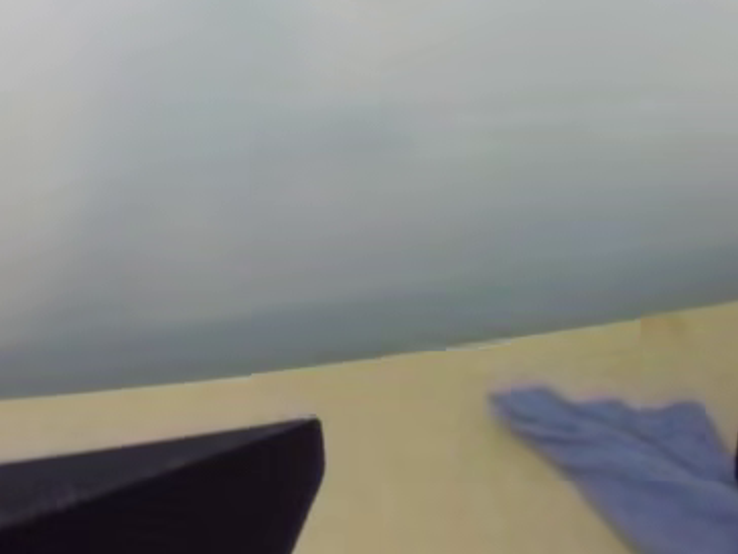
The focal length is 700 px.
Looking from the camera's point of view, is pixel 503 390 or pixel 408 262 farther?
pixel 408 262

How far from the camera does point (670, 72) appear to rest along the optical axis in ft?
1.59

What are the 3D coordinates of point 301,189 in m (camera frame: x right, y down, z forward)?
(-0.055, -0.068, 0.548)

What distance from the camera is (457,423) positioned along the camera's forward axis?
0.46 meters

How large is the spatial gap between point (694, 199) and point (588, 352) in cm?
20.9

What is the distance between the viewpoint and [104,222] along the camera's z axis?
0.56 metres

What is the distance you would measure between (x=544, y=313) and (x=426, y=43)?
32.0 cm

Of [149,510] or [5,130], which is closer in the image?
[149,510]

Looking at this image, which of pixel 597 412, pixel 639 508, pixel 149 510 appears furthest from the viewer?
pixel 597 412

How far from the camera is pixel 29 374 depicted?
0.69 m

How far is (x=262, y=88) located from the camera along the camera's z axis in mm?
481

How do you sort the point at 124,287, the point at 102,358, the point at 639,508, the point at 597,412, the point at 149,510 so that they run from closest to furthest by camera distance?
1. the point at 149,510
2. the point at 639,508
3. the point at 597,412
4. the point at 124,287
5. the point at 102,358

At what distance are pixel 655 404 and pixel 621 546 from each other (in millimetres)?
110

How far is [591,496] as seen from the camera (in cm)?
40.7

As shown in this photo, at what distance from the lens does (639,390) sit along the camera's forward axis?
17.86 inches

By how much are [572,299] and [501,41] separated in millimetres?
294

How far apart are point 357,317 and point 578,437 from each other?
273 mm

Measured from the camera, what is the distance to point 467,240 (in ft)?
1.96

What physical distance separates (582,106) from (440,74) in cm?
11.6

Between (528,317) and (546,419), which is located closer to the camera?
(546,419)

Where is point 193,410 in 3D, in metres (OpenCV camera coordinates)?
(-0.129, 0.095, 0.488)

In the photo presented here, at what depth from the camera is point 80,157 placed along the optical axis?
509 millimetres

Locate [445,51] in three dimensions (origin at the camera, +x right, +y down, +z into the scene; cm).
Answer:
(4.9, -15.7, 46.9)
